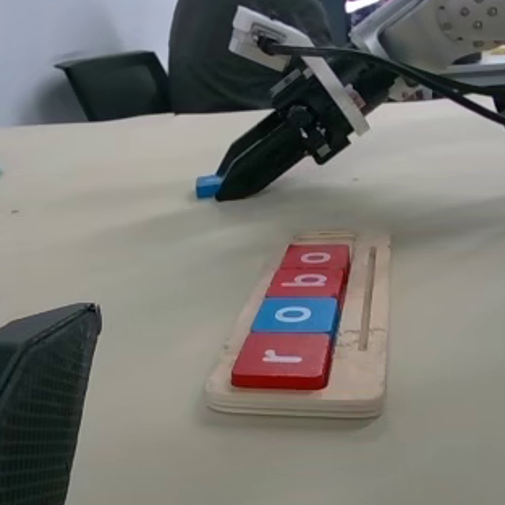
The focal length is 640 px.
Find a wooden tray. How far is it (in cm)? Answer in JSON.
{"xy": [355, 395], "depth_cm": 20.4}
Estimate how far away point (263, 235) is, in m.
0.37
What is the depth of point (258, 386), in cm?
21.4
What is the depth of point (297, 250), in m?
0.32
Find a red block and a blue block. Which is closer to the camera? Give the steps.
Red block: at (293, 363), depth ~ 21.6 cm
Blue block: at (282, 314), depth ~ 25.0 cm
Comparison: 21.6 < 25.0
Closer: red block
